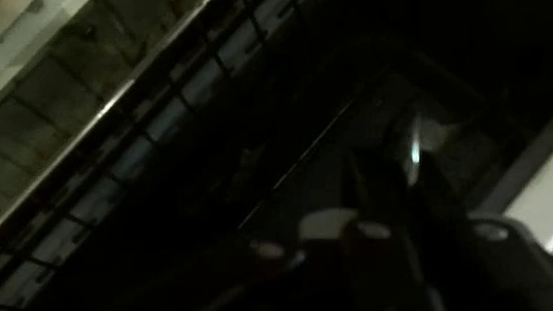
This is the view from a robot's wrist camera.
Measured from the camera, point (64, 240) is 34.7cm away.
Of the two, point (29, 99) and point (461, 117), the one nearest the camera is point (29, 99).
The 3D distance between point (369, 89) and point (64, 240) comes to 21.4cm.
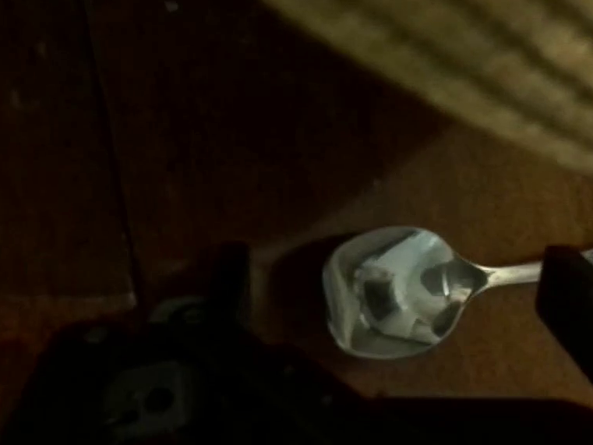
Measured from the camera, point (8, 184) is 14.4cm away.
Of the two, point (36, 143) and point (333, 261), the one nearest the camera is point (36, 143).
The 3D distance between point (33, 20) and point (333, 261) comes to 10.7cm.
